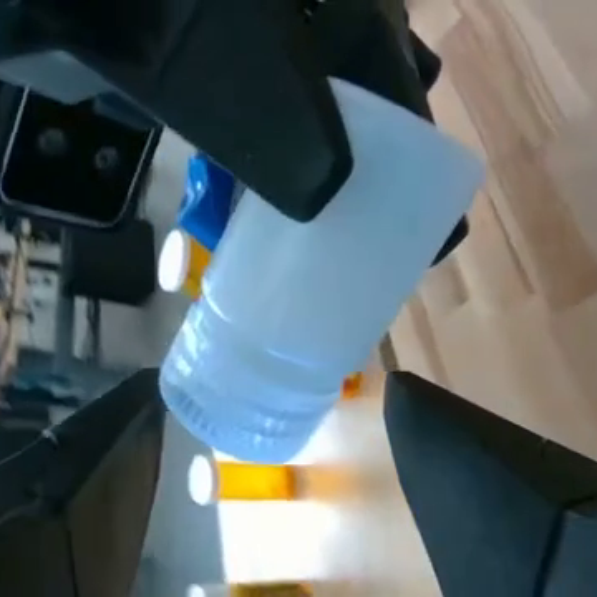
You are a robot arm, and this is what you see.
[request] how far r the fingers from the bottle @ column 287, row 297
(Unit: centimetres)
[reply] Distance is 2.3 centimetres.
